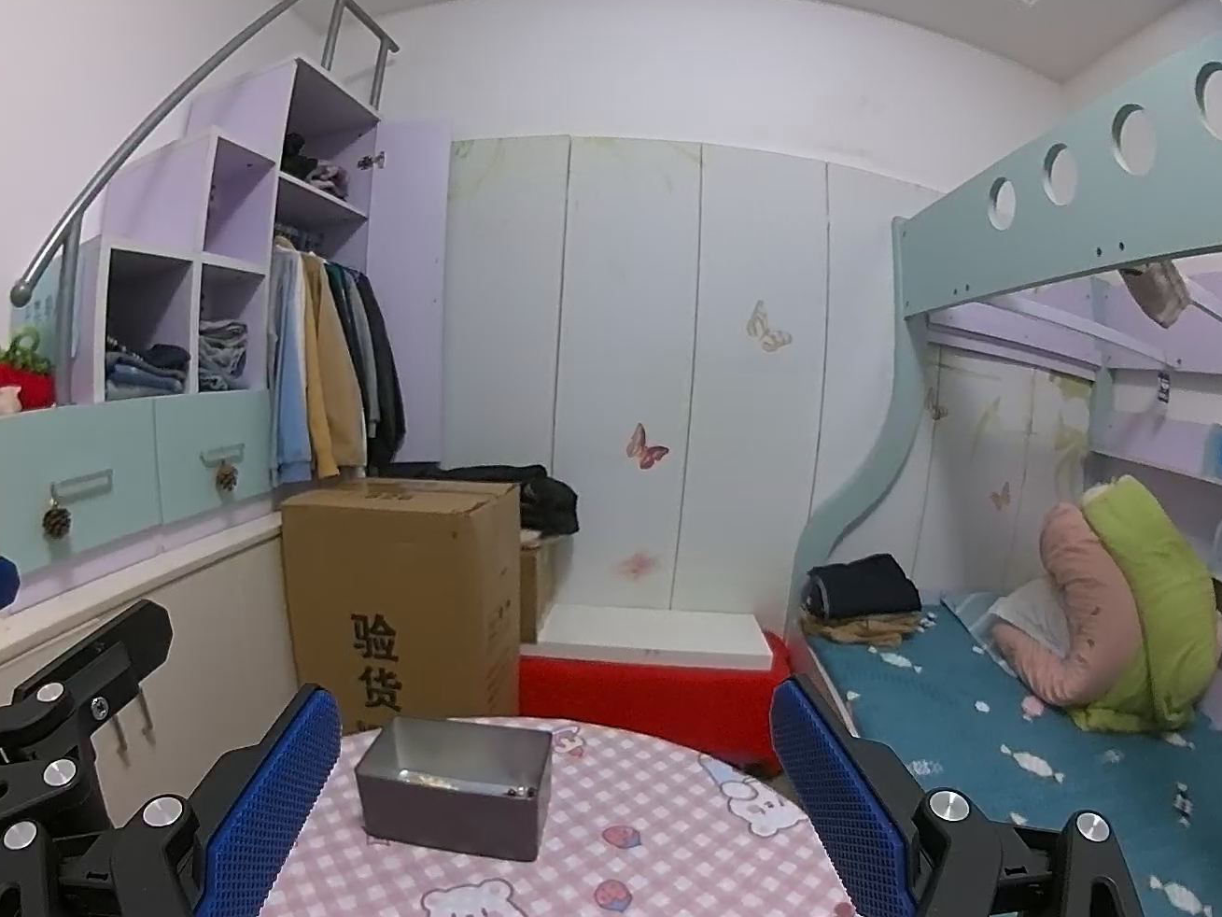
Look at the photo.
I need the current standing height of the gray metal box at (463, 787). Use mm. 67 mm
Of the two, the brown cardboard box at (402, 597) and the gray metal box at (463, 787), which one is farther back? the brown cardboard box
